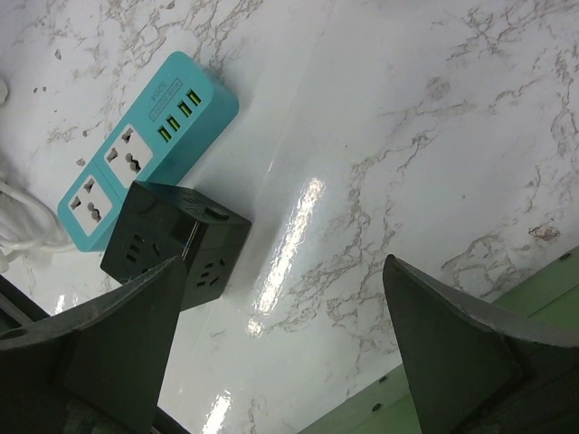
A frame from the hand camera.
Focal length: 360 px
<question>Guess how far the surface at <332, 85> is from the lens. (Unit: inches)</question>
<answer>about 8.8 in</answer>
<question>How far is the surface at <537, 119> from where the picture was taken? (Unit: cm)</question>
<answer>about 18.2 cm</answer>
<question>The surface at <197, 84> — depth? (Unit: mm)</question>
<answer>about 224 mm</answer>
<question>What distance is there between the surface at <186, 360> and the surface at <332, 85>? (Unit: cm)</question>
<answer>about 21.8 cm</answer>
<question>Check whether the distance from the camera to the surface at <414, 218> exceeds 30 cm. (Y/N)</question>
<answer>N</answer>
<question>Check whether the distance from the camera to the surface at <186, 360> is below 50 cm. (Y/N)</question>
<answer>Y</answer>
